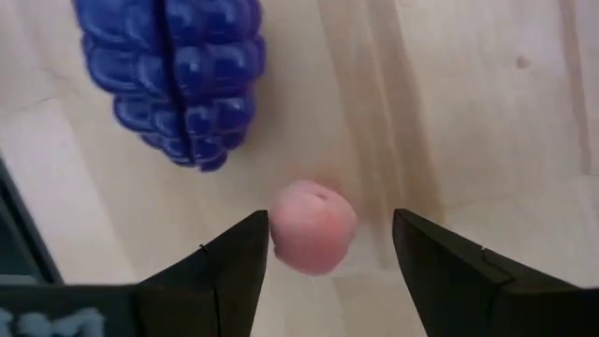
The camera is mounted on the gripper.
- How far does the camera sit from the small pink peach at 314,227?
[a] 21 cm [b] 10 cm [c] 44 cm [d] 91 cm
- b
